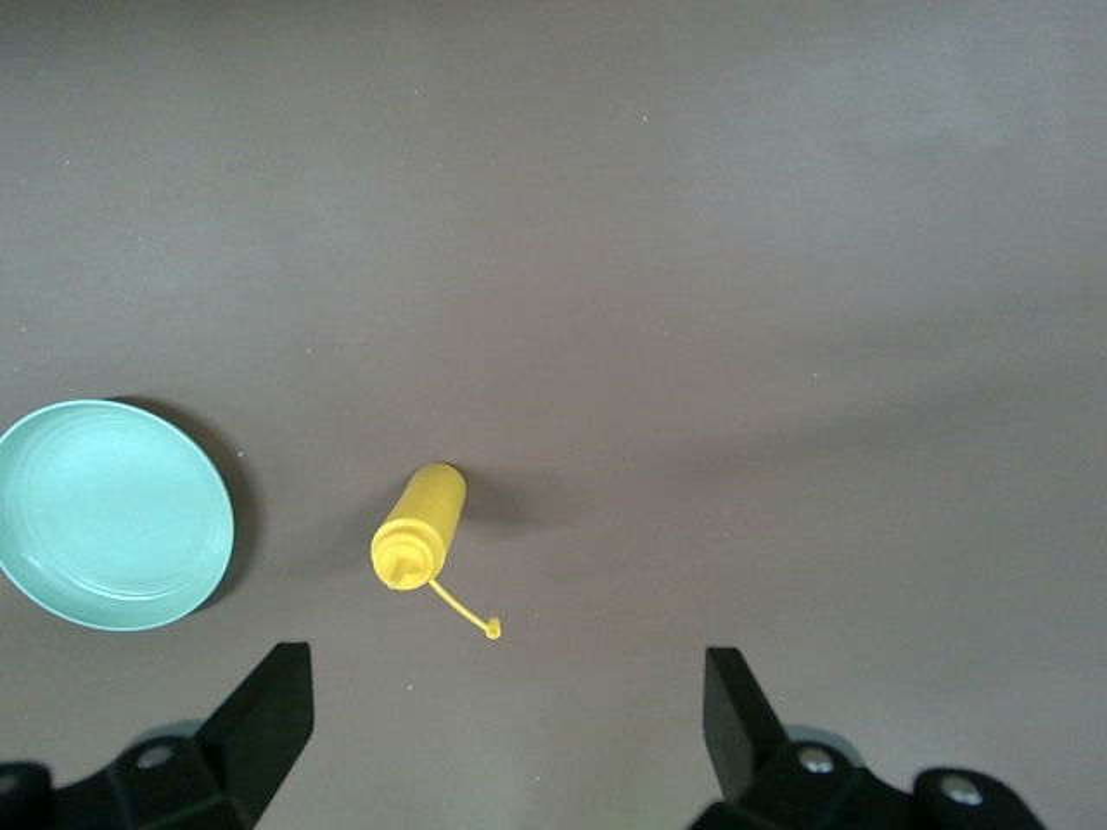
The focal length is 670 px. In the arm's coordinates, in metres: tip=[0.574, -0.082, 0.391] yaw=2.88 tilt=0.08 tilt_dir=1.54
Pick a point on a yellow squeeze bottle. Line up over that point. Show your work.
Yellow squeeze bottle: pixel (412, 540)
Spot straight below the gripper: (530, 399)
Error right in the image ≈ -0.073 m
Error up in the image ≈ -0.063 m
Image right, in the arm's axes = (cos(yaw), sin(yaw)) = (cos(2.88), sin(2.88)) = (-0.966, 0.259)
Image up, in the arm's axes = (-sin(yaw), cos(yaw)) = (-0.259, -0.966)
Move = error right × image right + error up × image up = -0.073 × (-0.966, 0.259) + (-0.063) × (-0.259, -0.966) = (0.087, 0.042) m
New position = tip + move = (0.574, -0.082) + (0.087, 0.042) = (0.661, -0.040) m
Length of the move = √(0.087² + 0.042²) = 0.097 m
Lined up before moving (within 0.02 m)? 0.097 ≥ 0.02, so no
